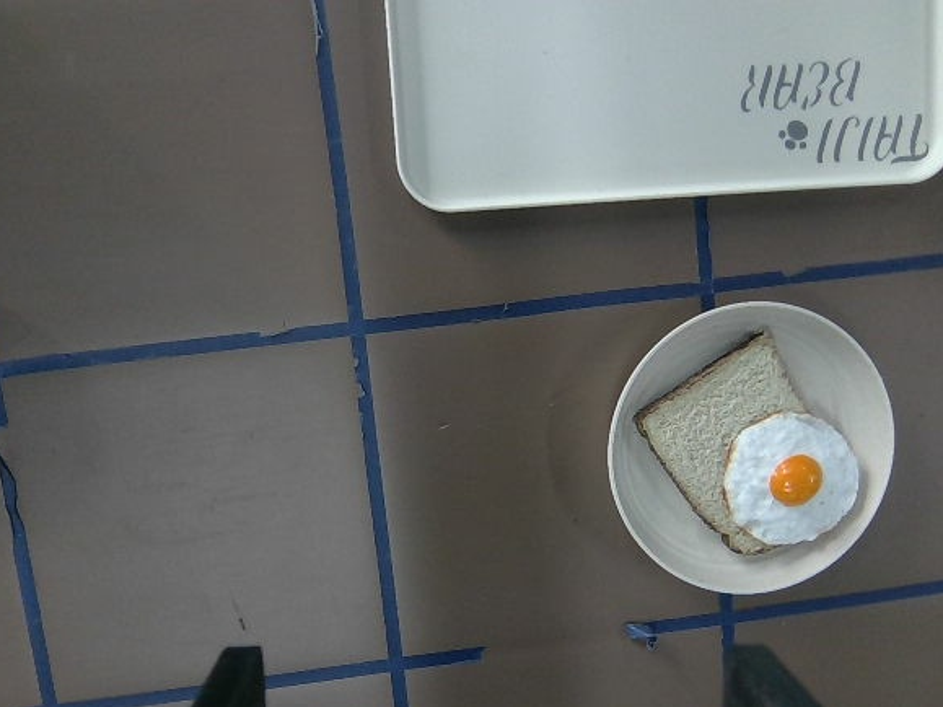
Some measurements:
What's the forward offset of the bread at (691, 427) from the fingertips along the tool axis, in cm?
About 35.1 centimetres.
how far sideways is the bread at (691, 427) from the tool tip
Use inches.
6.3 inches to the right.
